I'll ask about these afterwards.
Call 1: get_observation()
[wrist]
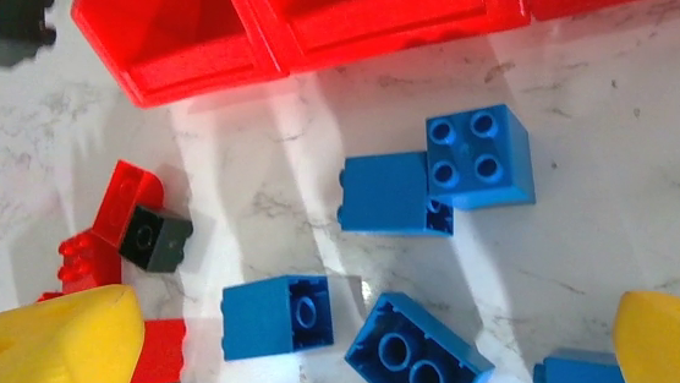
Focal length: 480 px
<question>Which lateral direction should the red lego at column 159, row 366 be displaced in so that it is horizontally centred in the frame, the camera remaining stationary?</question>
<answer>Right</answer>
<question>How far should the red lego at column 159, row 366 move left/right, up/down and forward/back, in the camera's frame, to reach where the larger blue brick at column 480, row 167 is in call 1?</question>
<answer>Right: 148mm, up: 109mm, back: 75mm</answer>
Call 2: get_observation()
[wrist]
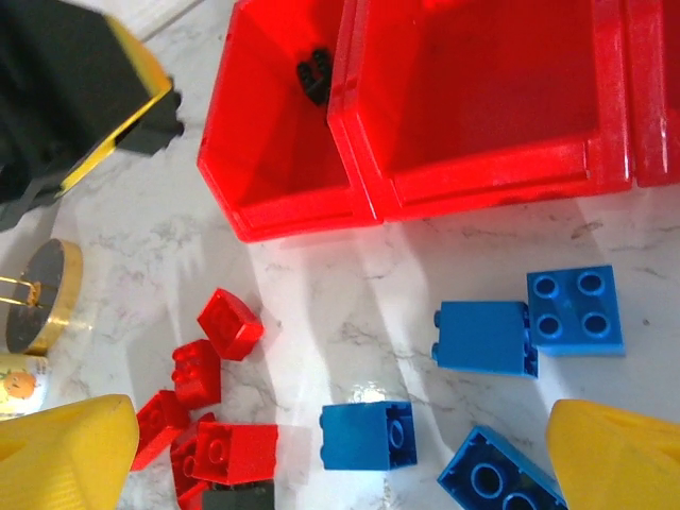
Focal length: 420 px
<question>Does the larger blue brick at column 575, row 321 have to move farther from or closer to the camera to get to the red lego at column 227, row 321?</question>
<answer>Farther</answer>
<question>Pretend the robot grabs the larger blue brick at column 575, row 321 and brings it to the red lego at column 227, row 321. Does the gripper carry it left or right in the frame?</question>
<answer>Left</answer>
